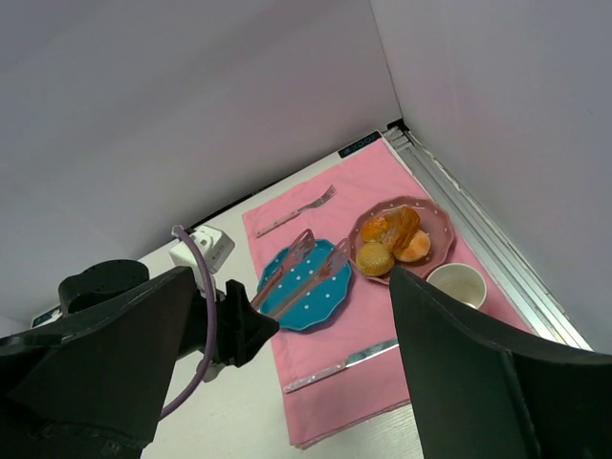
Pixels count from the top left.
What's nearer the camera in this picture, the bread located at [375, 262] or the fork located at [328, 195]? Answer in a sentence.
The bread is closer to the camera.

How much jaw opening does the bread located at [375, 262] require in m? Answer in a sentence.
I'd estimate 0.065 meters.

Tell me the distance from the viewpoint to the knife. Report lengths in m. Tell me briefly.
Somewhere near 0.610 meters.

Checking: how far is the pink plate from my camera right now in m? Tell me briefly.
Approximately 0.688 meters.

